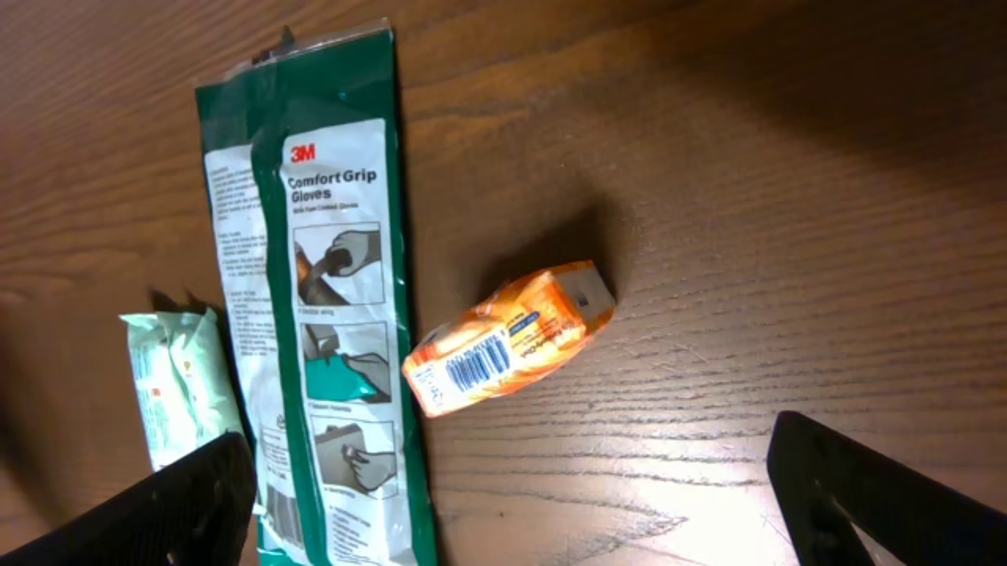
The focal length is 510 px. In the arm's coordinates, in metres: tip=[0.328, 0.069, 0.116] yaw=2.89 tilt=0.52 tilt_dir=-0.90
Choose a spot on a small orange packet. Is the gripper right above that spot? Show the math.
Small orange packet: pixel (515, 337)
Where the gripper would land: (628, 332)
Gap right in the image: about -0.028 m
Gap up in the image: about 0.006 m
Image right, in the arm's axes = (cos(yaw), sin(yaw)) = (cos(2.89), sin(2.89)) = (-0.969, 0.249)
Image up, in the arm's axes = (-sin(yaw), cos(yaw)) = (-0.249, -0.969)
Move = gap right * image right + gap up * image up = -0.028 * (-0.969, 0.249) + 0.006 * (-0.249, -0.969) = (0.026, -0.013) m
New position = tip + move = (0.328, 0.069) + (0.026, -0.013) = (0.354, 0.056) m
Distance to move = sqrt(0.026^2 + (-0.013)^2) = 0.029 m
Lined up (within 0.02 m)? 0.029 >= 0.02, so no
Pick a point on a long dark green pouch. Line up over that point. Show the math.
Long dark green pouch: pixel (299, 110)
Where the gripper would land: (628, 332)
Gap right in the image: about -0.163 m
Gap up in the image: about 0.099 m
Image right, in the arm's axes = (cos(yaw), sin(yaw)) = (cos(2.89), sin(2.89)) = (-0.969, 0.249)
Image up, in the arm's axes = (-sin(yaw), cos(yaw)) = (-0.249, -0.969)
Move = gap right * image right + gap up * image up = -0.163 * (-0.969, 0.249) + 0.099 * (-0.249, -0.969) = (0.133, -0.137) m
New position = tip + move = (0.328, 0.069) + (0.133, -0.137) = (0.461, -0.068) m
Distance to move = sqrt(0.133^2 + (-0.137)^2) = 0.191 m
Lined up to begin with (within 0.02 m)? 0.191 >= 0.02, so no
